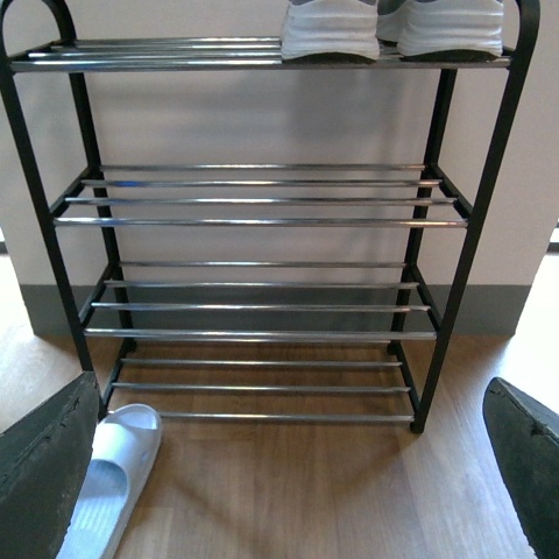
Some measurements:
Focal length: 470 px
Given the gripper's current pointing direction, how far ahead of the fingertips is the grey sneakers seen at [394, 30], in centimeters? around 42.2 cm
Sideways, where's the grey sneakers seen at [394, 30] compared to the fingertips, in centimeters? right by 12.3 cm
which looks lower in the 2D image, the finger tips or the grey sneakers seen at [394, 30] the finger tips
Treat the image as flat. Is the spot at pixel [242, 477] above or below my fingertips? below
